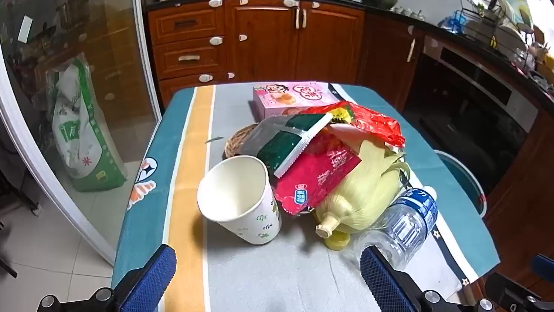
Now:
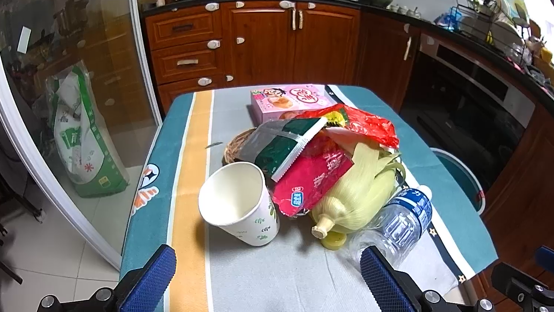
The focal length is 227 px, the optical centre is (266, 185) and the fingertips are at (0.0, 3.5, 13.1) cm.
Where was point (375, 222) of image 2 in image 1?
[380, 222]
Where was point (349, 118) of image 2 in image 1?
[354, 115]
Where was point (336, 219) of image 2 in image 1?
[342, 218]
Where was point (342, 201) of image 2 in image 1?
[348, 200]
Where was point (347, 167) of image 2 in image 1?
[354, 164]
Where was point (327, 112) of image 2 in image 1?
[332, 108]
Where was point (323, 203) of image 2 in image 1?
[328, 201]
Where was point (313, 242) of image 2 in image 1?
[316, 242]
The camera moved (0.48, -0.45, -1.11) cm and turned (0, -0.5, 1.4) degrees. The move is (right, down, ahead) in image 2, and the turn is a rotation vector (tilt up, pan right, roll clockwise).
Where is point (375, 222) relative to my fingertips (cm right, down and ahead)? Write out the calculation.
Same point in image 1: (380, 222)
Lens distortion: too large to triangulate
Estimated depth ≈ 23.2 cm
Right of the camera ≈ 12.2 cm
Down from the camera ≈ 4.2 cm
From the fingertips = (right, down, depth) − fingertips = (12.2, 4.2, 23.2) − (0.0, 3.5, 13.1) = (12.2, 0.7, 10.1) cm
Between the fingers? no
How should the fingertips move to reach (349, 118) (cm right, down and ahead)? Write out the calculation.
Same point in image 1: (354, 115)
Lens distortion: small
Corrected for the turn = (354, 115) rotated by (0, 0.5, -1.4) degrees = (355, 113)
Parallax in x = 355 − 349 = 6 px, too small to triangulate
Estimated depth ≈ 28.6 cm
Right of the camera ≈ 11.3 cm
Down from the camera ≈ -9.1 cm
From the fingertips = (right, down, depth) − fingertips = (11.3, -9.1, 28.6) − (0.0, 3.5, 13.1) = (11.3, -12.6, 15.5) cm
Between the fingers? no
